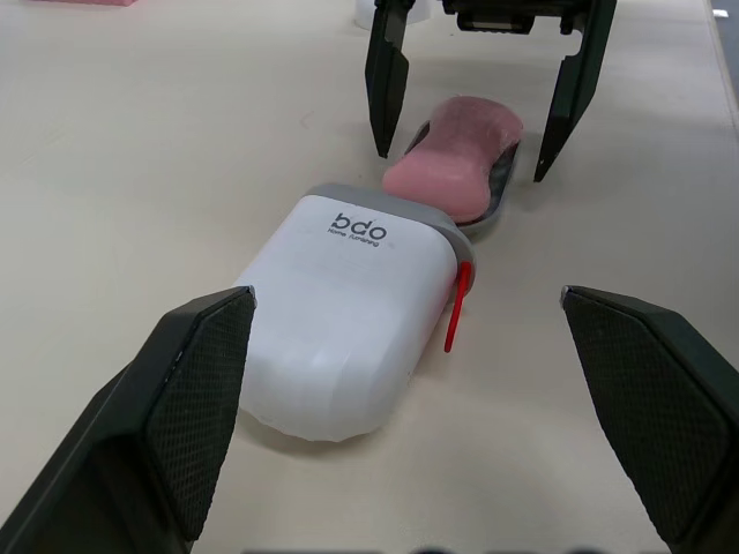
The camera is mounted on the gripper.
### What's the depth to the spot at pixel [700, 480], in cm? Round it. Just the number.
6

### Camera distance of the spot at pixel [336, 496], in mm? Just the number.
117

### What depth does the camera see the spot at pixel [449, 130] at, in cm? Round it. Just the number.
21

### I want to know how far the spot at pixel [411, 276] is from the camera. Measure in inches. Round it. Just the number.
6

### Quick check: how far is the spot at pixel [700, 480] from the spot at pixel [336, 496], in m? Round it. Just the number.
0.08

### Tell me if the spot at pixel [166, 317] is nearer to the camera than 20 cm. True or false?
True

